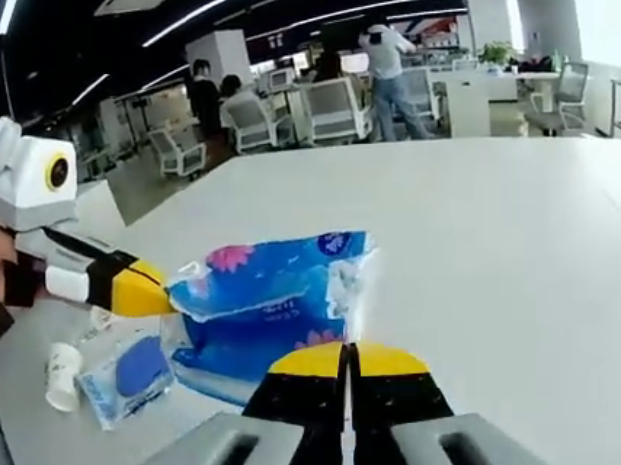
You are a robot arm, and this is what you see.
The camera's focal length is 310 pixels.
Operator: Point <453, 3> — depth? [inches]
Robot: 165.0
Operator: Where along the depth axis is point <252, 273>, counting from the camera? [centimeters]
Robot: 19.2
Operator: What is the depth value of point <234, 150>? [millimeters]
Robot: 3317
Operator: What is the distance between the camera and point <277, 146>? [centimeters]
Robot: 301.3
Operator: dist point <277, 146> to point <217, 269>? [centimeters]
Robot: 295.8
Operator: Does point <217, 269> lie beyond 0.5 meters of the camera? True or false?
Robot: false
